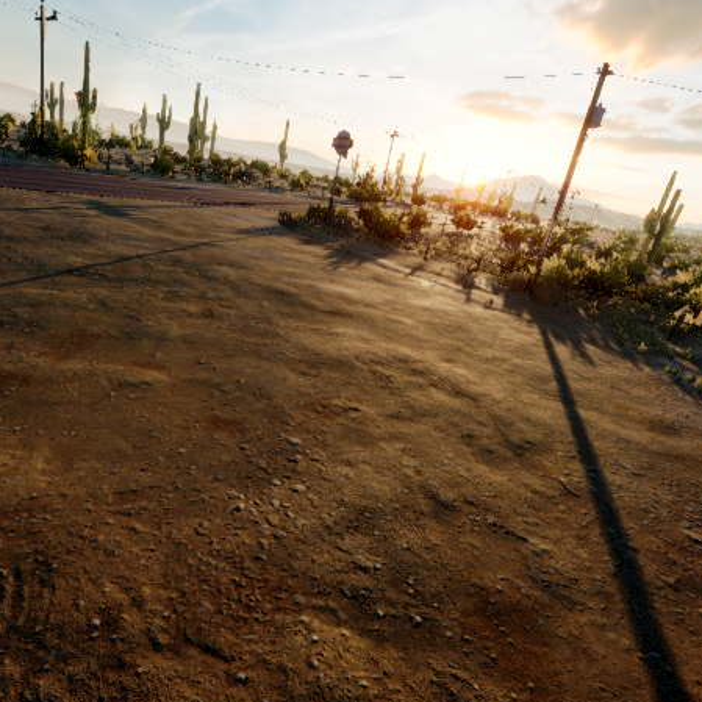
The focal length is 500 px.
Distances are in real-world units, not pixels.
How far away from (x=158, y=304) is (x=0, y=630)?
296 inches

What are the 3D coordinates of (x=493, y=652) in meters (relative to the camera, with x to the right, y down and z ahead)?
(1.11, 2.37, 3.94)

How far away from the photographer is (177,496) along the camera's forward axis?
4.81 meters

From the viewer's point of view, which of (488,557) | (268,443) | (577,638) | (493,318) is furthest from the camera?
(493,318)

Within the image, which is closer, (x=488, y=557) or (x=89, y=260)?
(x=488, y=557)

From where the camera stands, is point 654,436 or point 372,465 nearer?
point 372,465

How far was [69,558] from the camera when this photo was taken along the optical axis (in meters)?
3.79

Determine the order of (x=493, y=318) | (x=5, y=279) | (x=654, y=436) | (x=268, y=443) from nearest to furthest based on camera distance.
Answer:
(x=268, y=443) → (x=654, y=436) → (x=5, y=279) → (x=493, y=318)

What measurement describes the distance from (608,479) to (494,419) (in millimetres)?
1780

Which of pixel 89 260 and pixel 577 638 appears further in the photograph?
pixel 89 260

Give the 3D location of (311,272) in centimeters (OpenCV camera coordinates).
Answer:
(-122, -238, 1528)

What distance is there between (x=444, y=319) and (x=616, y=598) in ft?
30.4

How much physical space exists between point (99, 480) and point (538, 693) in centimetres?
419

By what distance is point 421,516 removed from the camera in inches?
211

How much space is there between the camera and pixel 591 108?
19.2 meters

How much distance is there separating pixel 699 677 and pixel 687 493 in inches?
144

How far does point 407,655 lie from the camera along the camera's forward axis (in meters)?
3.74

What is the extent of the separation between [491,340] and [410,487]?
7.65 metres

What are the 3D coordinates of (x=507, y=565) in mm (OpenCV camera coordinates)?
(1525, 2107, 4959)

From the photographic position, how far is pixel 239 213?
82.6 ft

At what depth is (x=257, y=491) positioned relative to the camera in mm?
5195

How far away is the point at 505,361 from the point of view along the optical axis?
11254mm

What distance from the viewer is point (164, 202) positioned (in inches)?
916
